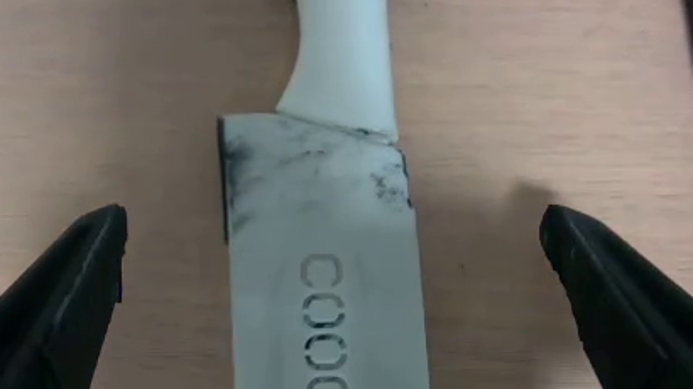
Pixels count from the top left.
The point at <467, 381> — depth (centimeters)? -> Around 13.7cm
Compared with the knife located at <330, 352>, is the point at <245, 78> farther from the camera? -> Yes
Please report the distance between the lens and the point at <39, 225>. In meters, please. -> Around 0.143m
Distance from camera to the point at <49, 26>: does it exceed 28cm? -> No
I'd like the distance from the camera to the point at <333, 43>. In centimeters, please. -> Around 14.6cm
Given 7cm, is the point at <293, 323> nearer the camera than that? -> No
